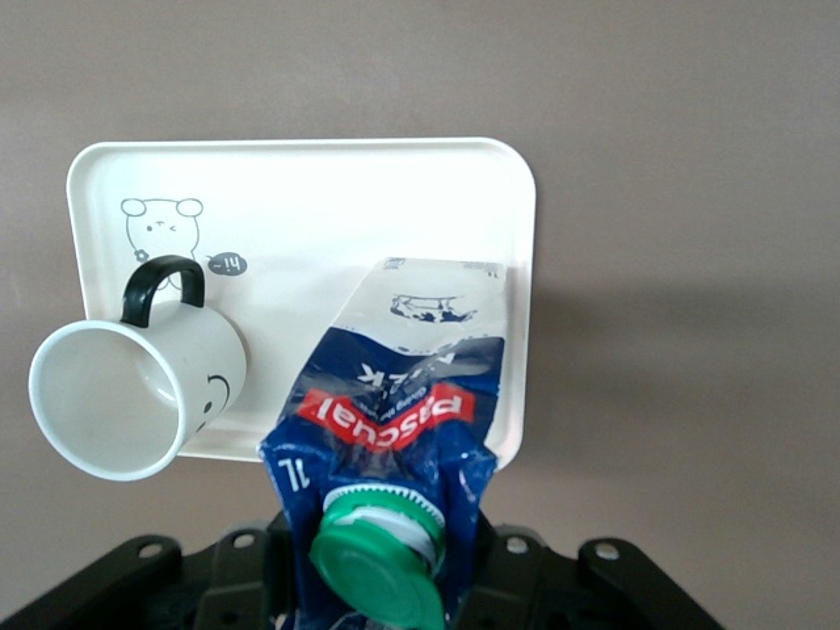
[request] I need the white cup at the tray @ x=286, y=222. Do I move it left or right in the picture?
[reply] Right
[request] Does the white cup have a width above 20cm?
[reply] Nope
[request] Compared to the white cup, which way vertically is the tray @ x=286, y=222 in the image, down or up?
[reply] Up
